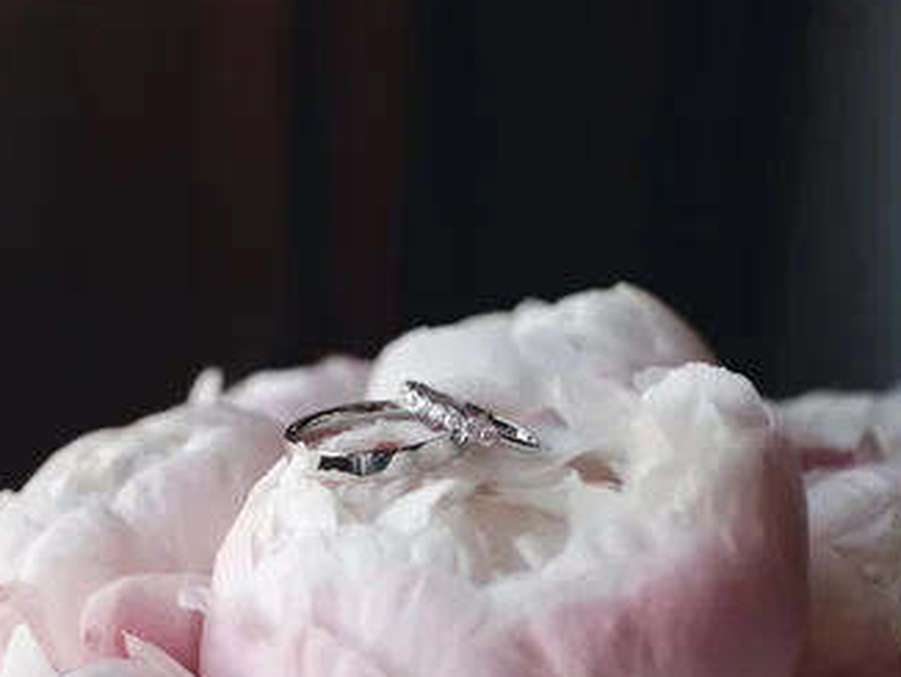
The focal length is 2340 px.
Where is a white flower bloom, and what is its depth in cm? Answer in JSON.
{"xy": [545, 346], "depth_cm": 34.5}
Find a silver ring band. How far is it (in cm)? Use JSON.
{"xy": [377, 451], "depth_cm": 28.6}
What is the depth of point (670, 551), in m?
0.26
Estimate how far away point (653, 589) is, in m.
0.26
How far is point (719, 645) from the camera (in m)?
0.26
